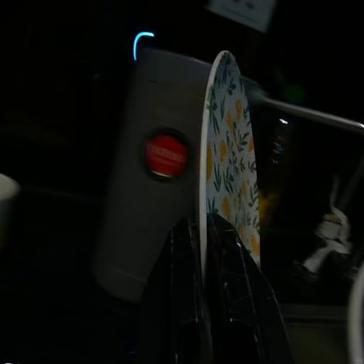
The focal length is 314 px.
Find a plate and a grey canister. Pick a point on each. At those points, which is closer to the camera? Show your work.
Plate: pixel (231, 154), depth ~ 19.2 cm
Grey canister: pixel (151, 170), depth ~ 26.8 cm
Depths: 19.2 < 26.8
Closer: plate
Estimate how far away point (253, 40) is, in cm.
38.7
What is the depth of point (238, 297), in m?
0.071
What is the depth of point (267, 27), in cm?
38.5
